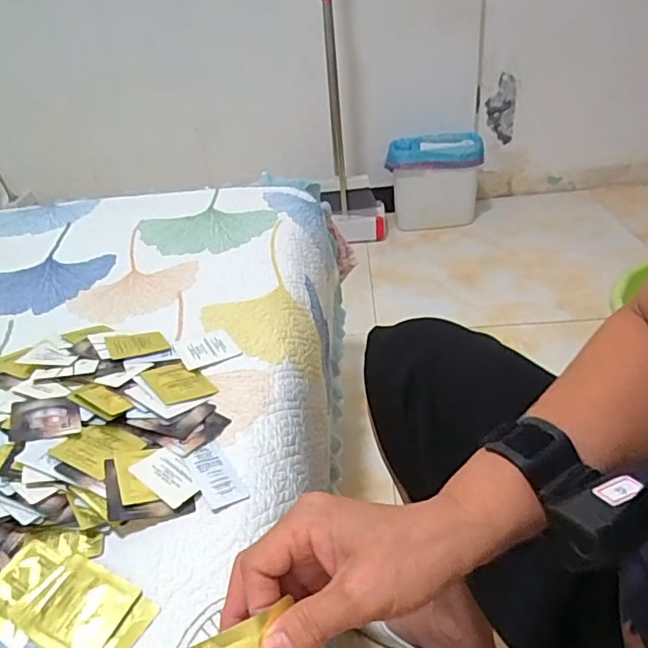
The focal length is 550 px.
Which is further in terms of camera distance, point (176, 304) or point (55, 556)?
point (176, 304)

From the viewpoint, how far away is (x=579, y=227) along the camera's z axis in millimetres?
1748

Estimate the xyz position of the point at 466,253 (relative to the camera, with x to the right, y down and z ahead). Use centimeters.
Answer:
(43.4, -21.5, 171.9)

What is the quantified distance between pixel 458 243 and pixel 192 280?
1.200 m

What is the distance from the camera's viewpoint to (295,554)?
286mm

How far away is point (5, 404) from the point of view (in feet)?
1.715

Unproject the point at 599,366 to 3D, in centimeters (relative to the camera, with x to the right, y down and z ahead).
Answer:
(17.1, 2.7, 35.2)

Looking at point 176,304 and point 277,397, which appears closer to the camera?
point 277,397

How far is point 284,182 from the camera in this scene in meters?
0.988

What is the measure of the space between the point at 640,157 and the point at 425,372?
165.9 cm

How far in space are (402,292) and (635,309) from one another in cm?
118.7

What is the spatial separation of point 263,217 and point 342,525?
0.678 m

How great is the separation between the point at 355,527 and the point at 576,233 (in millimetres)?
1665

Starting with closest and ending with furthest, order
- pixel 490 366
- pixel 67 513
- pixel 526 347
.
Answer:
pixel 67 513
pixel 490 366
pixel 526 347

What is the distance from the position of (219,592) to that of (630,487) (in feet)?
0.899

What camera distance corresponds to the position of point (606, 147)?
1908 millimetres

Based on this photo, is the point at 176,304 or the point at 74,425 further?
the point at 176,304

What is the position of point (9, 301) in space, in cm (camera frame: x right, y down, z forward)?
(-44.3, -3.1, 75.3)

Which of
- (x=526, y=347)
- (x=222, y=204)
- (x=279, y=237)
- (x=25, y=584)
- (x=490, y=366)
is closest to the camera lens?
(x=25, y=584)

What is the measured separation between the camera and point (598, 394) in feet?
1.105

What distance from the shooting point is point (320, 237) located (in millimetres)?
960

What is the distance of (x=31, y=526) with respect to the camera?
16.72 inches

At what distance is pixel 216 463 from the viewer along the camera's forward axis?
0.478 meters
